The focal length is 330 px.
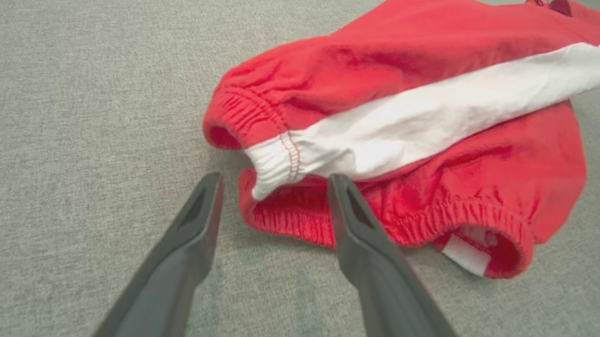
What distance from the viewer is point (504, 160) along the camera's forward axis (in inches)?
7.15

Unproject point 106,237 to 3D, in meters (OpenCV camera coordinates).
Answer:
(-0.082, 0.030, 0.132)

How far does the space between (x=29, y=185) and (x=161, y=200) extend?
0.06 meters

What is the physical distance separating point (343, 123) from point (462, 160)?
2.97 inches

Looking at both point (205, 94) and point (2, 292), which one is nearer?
point (2, 292)

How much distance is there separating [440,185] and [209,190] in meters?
0.12

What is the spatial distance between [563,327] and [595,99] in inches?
9.48

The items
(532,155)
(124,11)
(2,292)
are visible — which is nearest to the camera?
(2,292)

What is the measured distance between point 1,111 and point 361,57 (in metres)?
0.18

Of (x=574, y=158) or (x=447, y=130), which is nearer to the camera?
(x=447, y=130)

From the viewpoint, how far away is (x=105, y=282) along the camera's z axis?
0.12m

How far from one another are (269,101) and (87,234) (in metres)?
0.10

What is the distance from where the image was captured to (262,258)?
14.5cm

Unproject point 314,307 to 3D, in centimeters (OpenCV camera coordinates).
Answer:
(0.6, 5.8, 14.0)

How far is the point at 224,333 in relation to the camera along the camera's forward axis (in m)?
0.12

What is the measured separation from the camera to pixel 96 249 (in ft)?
0.42

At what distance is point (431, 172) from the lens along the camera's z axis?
164 millimetres

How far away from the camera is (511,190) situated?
0.16 m

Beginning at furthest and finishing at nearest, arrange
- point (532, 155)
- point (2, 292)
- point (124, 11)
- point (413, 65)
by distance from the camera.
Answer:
point (124, 11) → point (532, 155) → point (413, 65) → point (2, 292)

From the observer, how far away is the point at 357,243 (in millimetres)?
84

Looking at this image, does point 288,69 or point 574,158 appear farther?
point 574,158

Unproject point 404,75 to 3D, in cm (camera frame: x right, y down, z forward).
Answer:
(4.8, -4.3, 15.8)

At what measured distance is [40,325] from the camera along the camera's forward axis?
0.11m
